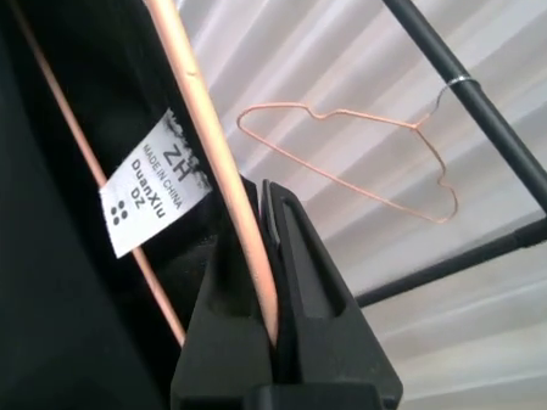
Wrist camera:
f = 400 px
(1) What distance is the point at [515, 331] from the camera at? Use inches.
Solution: 45.5
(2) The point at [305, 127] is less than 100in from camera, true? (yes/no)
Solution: Yes.
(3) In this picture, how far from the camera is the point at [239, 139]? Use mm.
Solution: 1616
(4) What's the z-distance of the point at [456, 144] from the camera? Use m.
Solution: 1.119
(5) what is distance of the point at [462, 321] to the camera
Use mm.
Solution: 1255
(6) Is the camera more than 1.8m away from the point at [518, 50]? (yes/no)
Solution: No.
